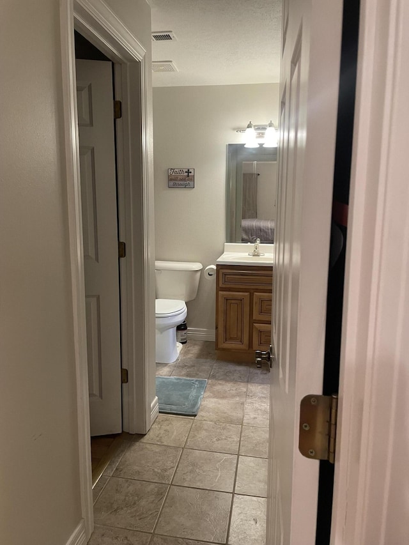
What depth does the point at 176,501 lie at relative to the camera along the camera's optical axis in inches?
72.7

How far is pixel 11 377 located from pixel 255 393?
2.08 meters

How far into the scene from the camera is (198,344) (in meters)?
3.87

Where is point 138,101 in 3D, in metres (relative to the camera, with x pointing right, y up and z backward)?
(-0.35, 0.89, -2.09)

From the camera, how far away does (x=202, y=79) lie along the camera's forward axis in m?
3.45

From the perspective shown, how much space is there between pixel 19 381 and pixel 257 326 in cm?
230

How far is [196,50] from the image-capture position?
9.07ft

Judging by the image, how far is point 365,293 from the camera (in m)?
0.43

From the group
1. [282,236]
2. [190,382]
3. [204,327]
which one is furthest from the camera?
[204,327]

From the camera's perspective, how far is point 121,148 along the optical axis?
6.98 ft

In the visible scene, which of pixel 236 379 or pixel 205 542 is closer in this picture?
pixel 205 542

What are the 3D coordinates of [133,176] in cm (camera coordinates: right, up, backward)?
(-38, 52, -214)

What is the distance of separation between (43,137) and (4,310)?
21.7 inches

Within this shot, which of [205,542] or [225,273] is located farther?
[225,273]

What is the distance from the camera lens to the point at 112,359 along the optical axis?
7.50ft

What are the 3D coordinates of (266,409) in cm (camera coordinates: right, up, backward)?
(41, -92, -268)

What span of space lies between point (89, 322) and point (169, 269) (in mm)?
1519

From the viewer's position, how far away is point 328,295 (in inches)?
19.1

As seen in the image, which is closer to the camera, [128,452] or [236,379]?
[128,452]

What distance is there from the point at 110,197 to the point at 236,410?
62.9 inches

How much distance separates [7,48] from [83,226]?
46.5 inches

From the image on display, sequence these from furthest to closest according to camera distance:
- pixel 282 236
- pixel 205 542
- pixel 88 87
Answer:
1. pixel 88 87
2. pixel 205 542
3. pixel 282 236

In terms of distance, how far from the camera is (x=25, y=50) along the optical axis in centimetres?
114
